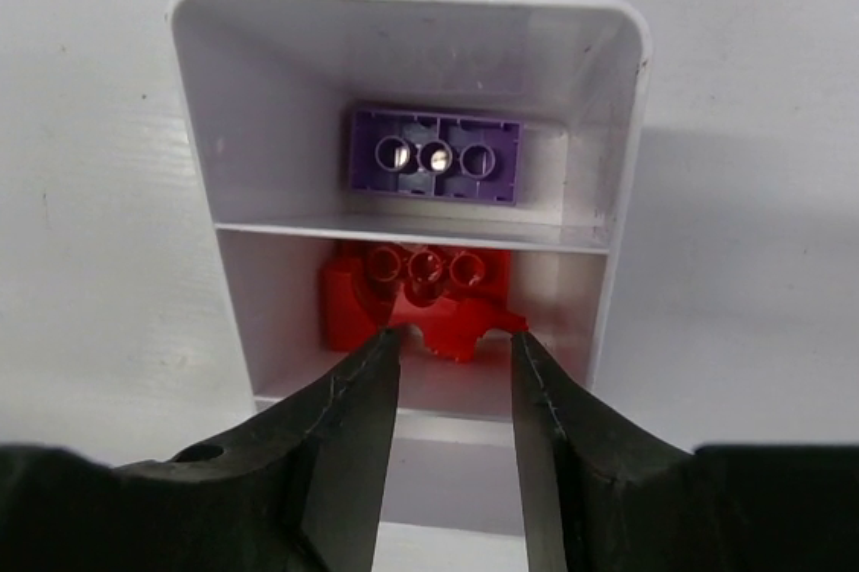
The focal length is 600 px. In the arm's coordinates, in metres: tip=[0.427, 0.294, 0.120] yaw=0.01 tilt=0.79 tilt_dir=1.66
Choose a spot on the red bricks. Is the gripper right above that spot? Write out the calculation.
Red bricks: at (424, 297)
Going straight down, the gripper lands at: (476, 307)
Error right in the image ≈ -0.020 m
Error up in the image ≈ 0.002 m
Image right, in the arm's axes = (cos(yaw), sin(yaw)) = (cos(0.01), sin(0.01)) = (1.000, 0.010)
Image up, in the arm's axes = (-sin(yaw), cos(yaw)) = (-0.010, 1.000)
Move = error right * image right + error up * image up = -0.020 * (1.000, 0.010) + 0.002 * (-0.010, 1.000) = (-0.020, 0.002) m
Goal = tip + move = (0.427, 0.294) + (-0.020, 0.002) = (0.407, 0.296) m
Length of the move = sqrt((-0.020)^2 + 0.002^2) = 0.02010 m
Lined up (within 0.02 m)? 0.02010 >= 0.02, so no
